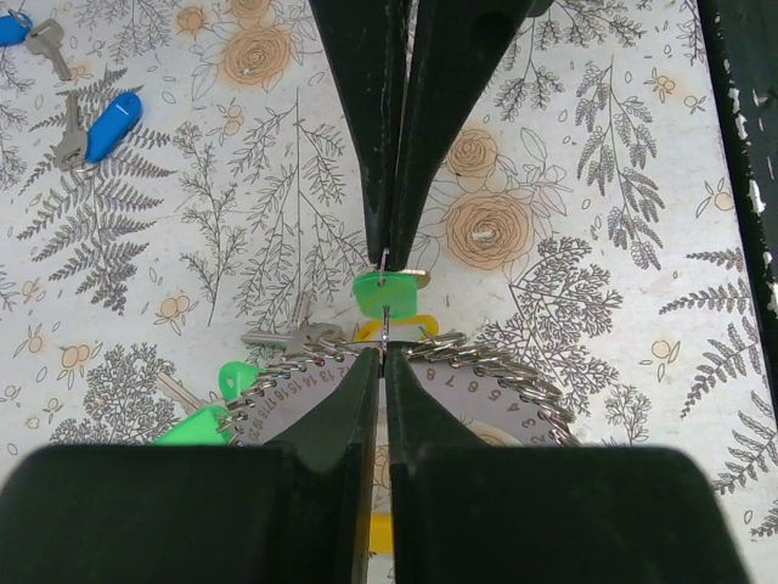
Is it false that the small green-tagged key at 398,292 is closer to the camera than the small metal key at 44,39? no
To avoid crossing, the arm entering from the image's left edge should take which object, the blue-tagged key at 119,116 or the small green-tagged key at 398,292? the blue-tagged key
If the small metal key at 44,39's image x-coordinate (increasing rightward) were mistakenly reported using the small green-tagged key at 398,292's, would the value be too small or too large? too large
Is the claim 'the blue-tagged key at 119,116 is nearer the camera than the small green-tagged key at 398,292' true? no
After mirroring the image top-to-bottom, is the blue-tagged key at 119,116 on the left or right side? left
